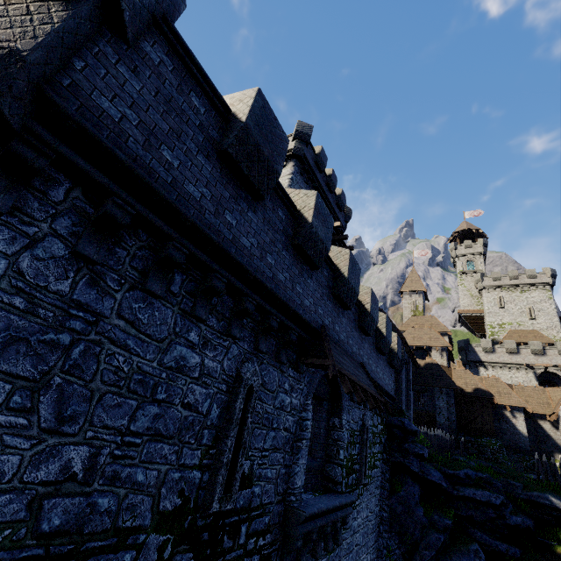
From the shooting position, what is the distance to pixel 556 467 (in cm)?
2220

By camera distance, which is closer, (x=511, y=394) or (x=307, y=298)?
(x=307, y=298)

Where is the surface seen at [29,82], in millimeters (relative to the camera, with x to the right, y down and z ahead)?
(-2529, -1990, 2824)

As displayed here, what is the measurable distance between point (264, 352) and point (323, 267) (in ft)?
12.7

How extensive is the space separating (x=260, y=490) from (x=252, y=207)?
6226 millimetres

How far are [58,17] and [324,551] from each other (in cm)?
1298

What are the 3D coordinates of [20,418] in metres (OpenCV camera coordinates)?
(-2.73, 1.45, 2.94)

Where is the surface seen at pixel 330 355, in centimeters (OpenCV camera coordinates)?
(130, 197, 738)

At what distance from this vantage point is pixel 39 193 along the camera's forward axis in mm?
3223

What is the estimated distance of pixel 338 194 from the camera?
27328 millimetres

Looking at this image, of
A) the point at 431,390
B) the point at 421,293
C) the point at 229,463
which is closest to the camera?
the point at 229,463

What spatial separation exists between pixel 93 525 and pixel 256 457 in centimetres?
336

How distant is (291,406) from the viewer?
24.8 ft

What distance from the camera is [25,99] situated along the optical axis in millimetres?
2840

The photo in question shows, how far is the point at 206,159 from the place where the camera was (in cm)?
499

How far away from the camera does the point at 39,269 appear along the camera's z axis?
3.17m

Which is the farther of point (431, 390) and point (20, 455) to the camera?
point (431, 390)

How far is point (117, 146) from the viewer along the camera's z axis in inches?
143

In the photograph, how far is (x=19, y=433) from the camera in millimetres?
2928

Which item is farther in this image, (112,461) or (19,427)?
(112,461)

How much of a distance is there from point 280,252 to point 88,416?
15.8 feet

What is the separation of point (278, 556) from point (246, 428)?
11.7ft

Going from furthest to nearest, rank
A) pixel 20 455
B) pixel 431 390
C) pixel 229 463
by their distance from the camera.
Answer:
pixel 431 390
pixel 229 463
pixel 20 455
